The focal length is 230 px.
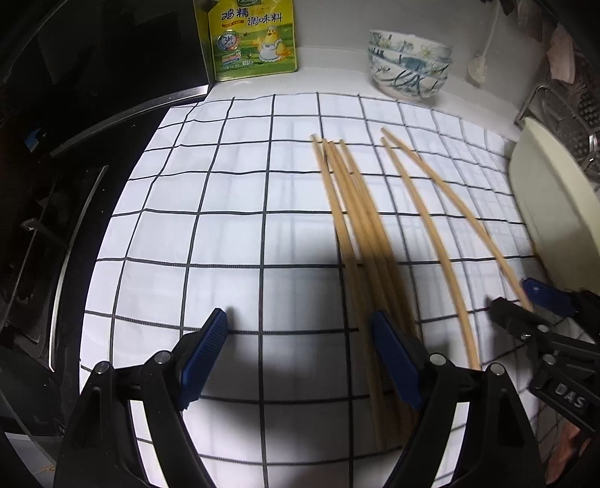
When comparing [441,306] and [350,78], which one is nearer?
[441,306]

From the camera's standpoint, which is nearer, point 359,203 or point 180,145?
point 359,203

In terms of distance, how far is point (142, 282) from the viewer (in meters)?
0.121

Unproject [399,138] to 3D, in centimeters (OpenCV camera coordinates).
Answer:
(9.9, -11.3, 19.4)

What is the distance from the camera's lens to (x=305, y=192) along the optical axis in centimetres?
16.0

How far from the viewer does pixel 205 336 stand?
8.6 centimetres

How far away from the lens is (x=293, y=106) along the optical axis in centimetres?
20.1

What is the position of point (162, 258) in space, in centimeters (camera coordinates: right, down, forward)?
(-8.8, 0.4, 13.0)

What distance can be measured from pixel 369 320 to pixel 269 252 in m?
0.071

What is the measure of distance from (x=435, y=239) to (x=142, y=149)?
300 millimetres

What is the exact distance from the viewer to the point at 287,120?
7.68 inches

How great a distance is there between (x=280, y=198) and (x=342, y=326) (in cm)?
9.4

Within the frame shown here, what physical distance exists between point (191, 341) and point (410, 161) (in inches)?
8.37

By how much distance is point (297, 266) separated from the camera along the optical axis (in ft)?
0.445

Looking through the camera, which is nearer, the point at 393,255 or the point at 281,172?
the point at 393,255

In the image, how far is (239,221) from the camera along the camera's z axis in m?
0.148

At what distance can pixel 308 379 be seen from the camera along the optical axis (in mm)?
107
